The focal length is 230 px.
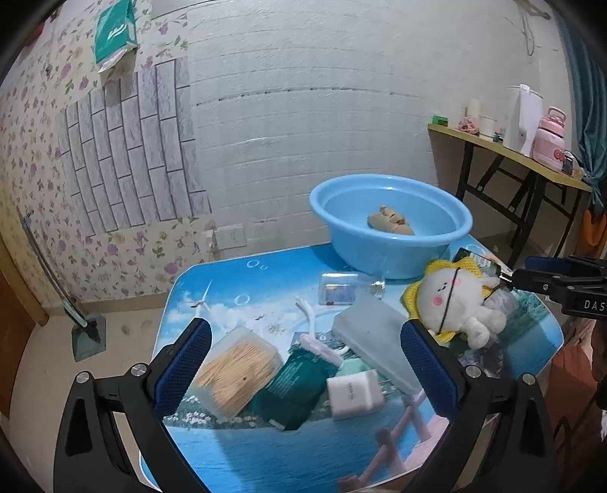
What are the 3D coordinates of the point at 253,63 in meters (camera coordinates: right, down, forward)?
(-0.160, -0.597, 0.538)

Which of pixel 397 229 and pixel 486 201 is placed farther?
pixel 486 201

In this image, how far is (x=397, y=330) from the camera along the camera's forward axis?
0.684 ft

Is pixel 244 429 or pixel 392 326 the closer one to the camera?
pixel 244 429

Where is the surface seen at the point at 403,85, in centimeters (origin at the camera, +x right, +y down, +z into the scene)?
(37.2, -63.1, 64.7)

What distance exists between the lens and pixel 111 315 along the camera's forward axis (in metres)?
0.93

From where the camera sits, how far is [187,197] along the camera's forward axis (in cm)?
75.0

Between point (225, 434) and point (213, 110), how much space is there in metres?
0.80

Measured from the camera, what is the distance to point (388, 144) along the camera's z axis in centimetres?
78.6

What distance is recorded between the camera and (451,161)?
866 millimetres

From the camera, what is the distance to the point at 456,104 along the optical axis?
2.308 ft

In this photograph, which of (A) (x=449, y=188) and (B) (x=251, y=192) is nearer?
(B) (x=251, y=192)

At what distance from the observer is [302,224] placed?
920 millimetres

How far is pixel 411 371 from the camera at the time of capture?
17.1cm

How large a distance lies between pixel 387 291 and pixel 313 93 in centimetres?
67.5

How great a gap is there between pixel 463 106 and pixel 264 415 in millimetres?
1229

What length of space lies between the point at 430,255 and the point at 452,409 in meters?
0.26

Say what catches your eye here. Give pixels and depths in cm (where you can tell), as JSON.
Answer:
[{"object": "white charger", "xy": [354, 390], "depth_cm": 16.9}, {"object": "yellow knitted collar", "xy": [411, 301], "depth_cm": 26.3}, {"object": "blue basin", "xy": [391, 228]}, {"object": "green packet", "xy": [291, 386], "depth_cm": 19.0}, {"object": "toothpick box", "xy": [235, 374], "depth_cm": 20.2}, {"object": "frosted plastic box", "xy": [375, 336], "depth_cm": 20.2}]
